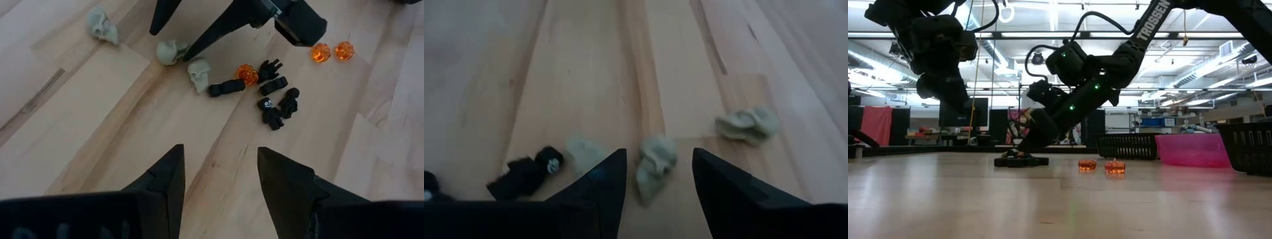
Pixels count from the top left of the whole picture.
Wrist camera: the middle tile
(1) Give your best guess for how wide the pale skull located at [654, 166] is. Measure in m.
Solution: The pale skull located at [654, 166] is approximately 0.017 m in width.
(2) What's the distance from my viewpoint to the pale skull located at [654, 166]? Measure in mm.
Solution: Looking through the camera, the pale skull located at [654, 166] is about 105 mm away.
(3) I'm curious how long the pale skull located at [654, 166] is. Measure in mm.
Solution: The real-world length of the pale skull located at [654, 166] comes to approximately 34 mm.
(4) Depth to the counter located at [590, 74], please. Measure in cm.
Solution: The depth of the counter located at [590, 74] is 15.8 cm.
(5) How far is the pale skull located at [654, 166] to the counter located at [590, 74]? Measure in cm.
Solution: The straight-line distance between the pale skull located at [654, 166] and the counter located at [590, 74] is 8.8 cm.
